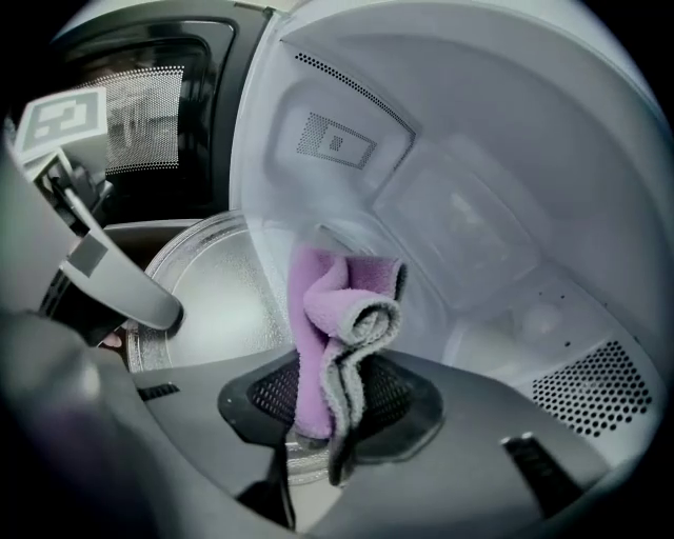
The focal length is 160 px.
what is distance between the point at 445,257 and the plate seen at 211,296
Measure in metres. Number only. 0.325
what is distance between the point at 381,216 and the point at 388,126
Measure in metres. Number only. 0.171
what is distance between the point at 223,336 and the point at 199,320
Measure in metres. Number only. 0.022
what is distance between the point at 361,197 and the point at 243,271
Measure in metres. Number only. 0.258
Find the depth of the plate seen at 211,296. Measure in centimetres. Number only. 10.7
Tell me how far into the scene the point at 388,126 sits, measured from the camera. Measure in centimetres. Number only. 18.8
